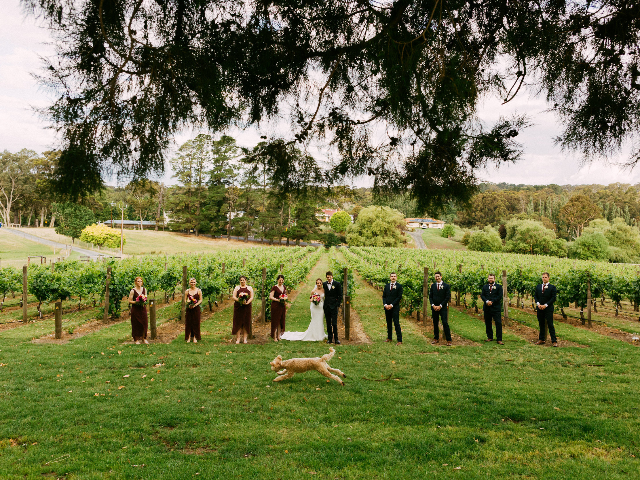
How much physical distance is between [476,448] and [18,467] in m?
4.21

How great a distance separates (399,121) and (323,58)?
2.72ft

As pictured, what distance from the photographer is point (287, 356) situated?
8.15 metres

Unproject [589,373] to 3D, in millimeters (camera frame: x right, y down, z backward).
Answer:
(4867, 2410, -6905)

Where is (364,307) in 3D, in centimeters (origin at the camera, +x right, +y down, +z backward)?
(188, 286, -1616)

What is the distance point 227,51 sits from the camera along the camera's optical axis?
267 cm

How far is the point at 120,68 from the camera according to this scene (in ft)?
7.51

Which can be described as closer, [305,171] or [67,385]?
[305,171]

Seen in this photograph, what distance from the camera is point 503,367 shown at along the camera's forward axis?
7289 mm

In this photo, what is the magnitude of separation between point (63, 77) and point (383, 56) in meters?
2.01

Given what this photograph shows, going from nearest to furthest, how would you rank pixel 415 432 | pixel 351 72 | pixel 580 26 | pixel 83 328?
pixel 580 26 → pixel 351 72 → pixel 415 432 → pixel 83 328

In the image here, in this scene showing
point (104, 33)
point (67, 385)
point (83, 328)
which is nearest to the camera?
point (104, 33)

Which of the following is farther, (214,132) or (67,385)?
(67,385)

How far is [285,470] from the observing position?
11.2 feet

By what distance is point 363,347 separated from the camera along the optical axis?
9045 mm

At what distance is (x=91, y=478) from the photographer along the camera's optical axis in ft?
10.6

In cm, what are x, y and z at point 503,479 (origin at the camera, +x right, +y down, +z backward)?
(155, 202, -323)

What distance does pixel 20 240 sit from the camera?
4806cm

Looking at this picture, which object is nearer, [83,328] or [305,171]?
[305,171]

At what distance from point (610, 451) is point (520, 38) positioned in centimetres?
392

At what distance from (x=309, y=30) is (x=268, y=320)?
35.8 feet

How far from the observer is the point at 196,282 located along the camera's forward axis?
12387 millimetres

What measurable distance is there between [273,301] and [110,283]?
6453mm
